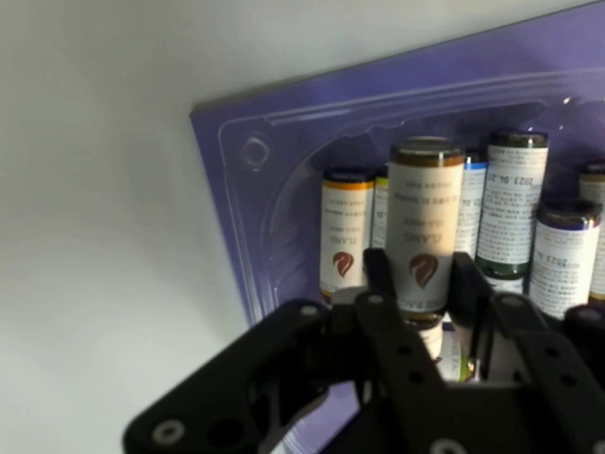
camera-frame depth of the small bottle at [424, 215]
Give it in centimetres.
15.9
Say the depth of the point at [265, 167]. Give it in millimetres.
237
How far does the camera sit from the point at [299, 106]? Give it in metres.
0.226
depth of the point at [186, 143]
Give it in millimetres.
244
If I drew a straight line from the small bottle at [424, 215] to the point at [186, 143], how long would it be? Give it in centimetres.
13.8
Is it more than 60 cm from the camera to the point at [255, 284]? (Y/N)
N
